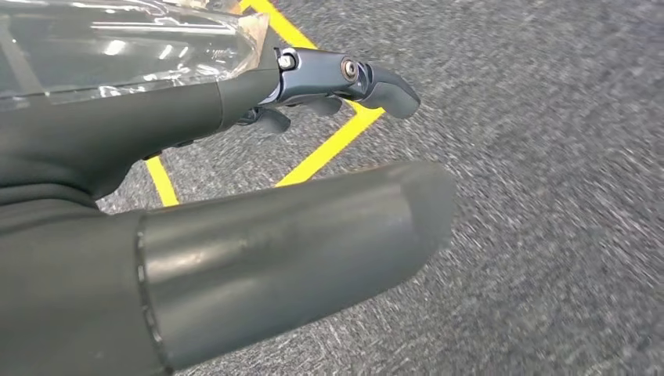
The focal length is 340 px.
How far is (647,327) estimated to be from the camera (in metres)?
0.255

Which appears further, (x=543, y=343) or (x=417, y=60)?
(x=417, y=60)

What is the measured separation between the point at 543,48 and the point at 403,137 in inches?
6.66

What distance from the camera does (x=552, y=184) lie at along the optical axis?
0.998ft

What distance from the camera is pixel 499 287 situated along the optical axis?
0.957 feet

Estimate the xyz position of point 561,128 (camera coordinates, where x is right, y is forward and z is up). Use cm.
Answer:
(21.6, 31.6, 6.0)

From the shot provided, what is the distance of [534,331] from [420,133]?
208 millimetres

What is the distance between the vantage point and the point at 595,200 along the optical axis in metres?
0.291

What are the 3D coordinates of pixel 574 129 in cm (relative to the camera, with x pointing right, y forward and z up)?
(22.5, 31.3, 5.8)

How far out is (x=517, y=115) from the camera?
33.2 centimetres

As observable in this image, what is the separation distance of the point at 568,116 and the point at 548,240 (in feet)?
0.401

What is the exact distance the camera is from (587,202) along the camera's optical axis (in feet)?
0.957

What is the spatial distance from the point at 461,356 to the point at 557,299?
0.092 metres

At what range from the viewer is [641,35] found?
0.322m

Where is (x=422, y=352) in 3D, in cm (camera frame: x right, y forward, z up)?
(7.7, 29.3, -14.1)

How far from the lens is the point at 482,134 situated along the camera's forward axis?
336 millimetres

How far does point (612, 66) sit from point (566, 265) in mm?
199

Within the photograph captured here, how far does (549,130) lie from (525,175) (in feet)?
0.167

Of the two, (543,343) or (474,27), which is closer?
(543,343)

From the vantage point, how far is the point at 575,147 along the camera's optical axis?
308 mm
